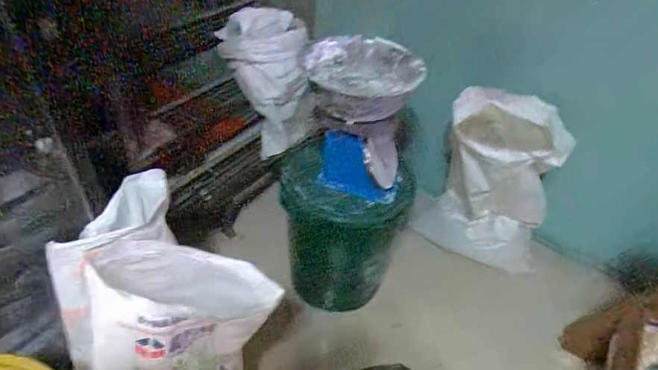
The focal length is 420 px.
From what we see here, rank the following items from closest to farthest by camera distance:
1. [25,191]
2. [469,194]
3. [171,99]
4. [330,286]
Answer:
[25,191] < [469,194] < [330,286] < [171,99]

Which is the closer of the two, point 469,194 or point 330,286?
point 469,194

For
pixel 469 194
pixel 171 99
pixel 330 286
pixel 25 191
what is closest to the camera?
pixel 25 191

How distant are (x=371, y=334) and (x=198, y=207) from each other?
97.2 centimetres

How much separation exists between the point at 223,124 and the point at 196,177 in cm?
40.7

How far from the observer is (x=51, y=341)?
4.038ft

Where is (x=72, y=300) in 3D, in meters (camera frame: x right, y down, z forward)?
(-0.673, 0.305, 1.105)

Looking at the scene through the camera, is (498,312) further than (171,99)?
No

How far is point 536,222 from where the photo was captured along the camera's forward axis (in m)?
1.733

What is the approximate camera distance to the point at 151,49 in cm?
192.3

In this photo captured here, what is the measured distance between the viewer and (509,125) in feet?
5.274

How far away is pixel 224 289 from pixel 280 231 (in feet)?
2.769

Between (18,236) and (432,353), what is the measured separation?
1603 mm

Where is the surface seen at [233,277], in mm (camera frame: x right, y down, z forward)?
(-237, 229, 1040)

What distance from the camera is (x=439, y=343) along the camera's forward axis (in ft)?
6.127

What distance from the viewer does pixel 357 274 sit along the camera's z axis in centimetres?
179.0

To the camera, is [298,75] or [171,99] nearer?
[298,75]

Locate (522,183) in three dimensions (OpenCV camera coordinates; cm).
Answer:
(72.5, -0.4, 157.7)

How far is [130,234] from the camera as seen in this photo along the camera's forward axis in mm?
1040

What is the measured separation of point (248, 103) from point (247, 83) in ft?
0.396

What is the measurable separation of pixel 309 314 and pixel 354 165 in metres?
0.829

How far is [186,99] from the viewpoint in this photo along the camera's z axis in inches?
84.49

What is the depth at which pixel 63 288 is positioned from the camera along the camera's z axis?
108.7 cm
